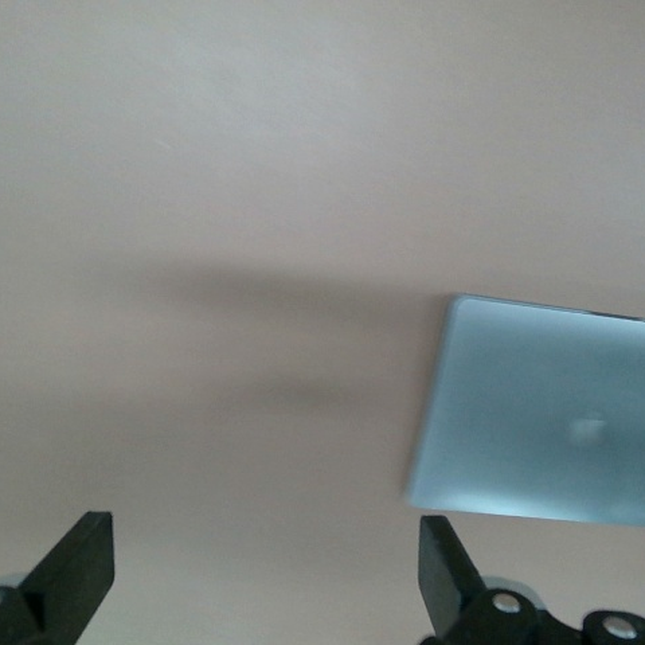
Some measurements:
1. In this image, how far are the gripper's fingertips from the laptop? (in cm) Just the number.
41.1
